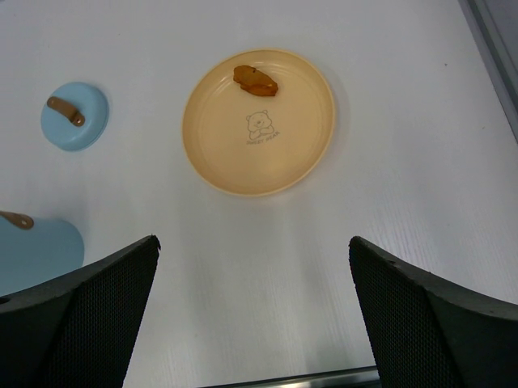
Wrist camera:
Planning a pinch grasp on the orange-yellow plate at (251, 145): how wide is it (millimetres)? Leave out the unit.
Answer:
202
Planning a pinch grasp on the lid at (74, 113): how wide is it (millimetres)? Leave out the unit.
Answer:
97
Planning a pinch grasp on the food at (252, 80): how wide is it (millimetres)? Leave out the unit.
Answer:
30
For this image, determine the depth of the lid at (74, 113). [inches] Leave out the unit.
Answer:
18.2
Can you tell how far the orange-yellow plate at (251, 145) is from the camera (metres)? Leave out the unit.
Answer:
0.419
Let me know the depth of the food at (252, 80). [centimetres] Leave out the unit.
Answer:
41.9
